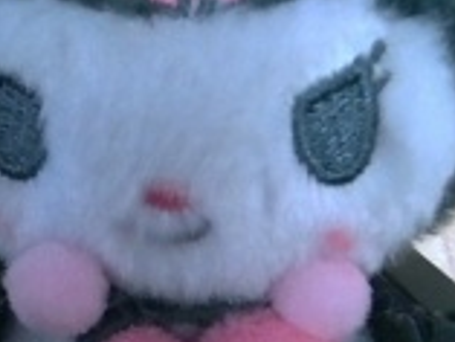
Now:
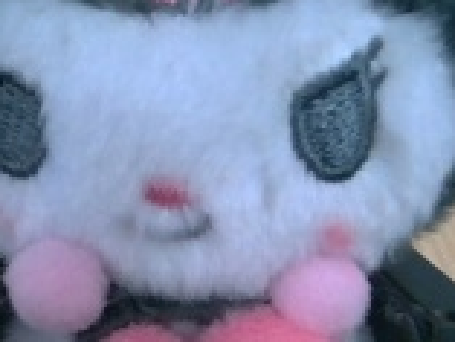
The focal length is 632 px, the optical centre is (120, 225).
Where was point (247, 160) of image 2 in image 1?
moved
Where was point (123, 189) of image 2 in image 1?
moved
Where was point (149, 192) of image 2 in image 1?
moved
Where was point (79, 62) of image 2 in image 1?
moved
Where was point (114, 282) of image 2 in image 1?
moved
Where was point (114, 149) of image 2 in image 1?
moved
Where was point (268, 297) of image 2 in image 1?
moved
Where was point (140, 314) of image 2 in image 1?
moved
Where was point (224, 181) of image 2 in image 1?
moved
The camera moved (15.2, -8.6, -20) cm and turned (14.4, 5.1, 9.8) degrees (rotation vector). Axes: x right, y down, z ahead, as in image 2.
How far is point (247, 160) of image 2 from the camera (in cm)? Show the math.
Match in image 1: it moved, so can't triangulate
Depth ≈ 6.4 cm
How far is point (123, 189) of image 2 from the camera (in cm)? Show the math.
Match in image 1: it moved, so can't triangulate
Depth ≈ 6.6 cm
